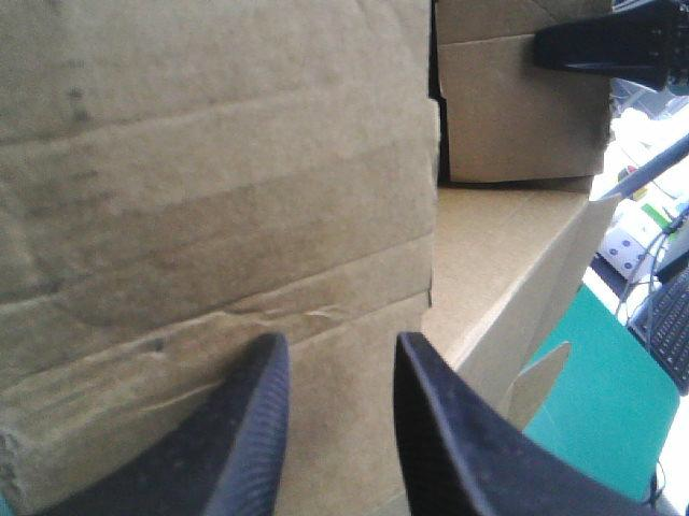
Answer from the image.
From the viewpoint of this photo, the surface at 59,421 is 3.6 inches away.
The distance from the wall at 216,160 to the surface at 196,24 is 0.9 inches.
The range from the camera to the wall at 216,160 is 3.9 inches.
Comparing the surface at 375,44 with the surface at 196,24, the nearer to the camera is the surface at 196,24.
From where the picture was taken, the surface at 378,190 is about 5.0 inches away.
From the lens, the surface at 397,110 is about 4.9 inches away.
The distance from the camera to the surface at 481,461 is 2.8 inches.
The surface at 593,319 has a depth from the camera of 31.7 inches.
